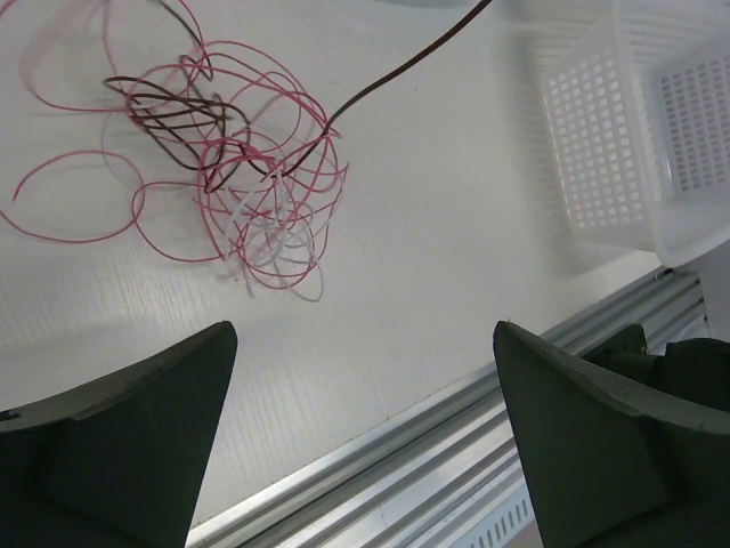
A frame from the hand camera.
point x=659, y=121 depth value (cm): 63
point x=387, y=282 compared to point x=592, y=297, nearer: point x=387, y=282
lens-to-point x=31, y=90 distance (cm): 25
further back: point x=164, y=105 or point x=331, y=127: point x=331, y=127
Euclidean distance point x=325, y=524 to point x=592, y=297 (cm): 40
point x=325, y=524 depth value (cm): 33
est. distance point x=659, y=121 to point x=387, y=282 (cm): 55
